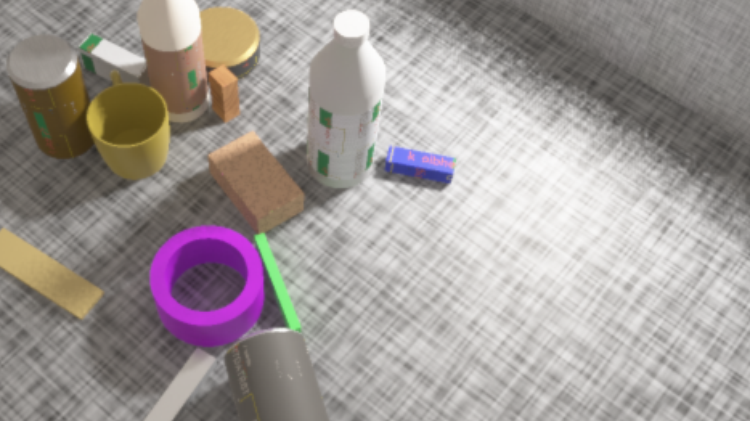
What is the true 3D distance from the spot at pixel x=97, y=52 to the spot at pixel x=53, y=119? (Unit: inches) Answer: 4.9 inches
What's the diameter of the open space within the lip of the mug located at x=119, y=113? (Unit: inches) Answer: 2.9 inches
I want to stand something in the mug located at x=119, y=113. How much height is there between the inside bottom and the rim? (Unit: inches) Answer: 2.5 inches
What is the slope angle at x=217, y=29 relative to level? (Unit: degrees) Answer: 0°
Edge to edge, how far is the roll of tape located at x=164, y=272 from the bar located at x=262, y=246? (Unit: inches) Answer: 0.3 inches
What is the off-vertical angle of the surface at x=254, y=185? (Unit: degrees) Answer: 90°
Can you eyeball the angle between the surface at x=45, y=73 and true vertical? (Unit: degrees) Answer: 88°
